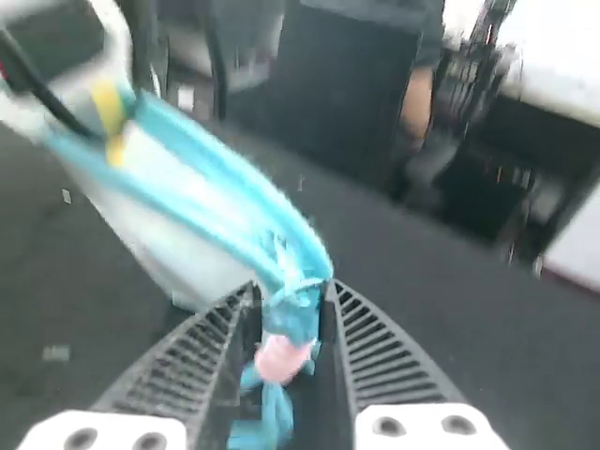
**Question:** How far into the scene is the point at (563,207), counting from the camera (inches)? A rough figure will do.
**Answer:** I'd estimate 49 in.

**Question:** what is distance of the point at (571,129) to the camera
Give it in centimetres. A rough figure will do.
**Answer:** Close to 115 cm.

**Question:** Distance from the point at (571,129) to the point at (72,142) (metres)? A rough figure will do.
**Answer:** Somewhere around 1.32 m.

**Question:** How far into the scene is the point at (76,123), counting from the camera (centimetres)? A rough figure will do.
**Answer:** Close to 14 cm.

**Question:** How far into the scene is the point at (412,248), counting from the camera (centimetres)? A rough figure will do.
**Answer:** Maybe 43 cm.

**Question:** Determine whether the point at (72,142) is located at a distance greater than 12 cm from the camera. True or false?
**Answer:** true

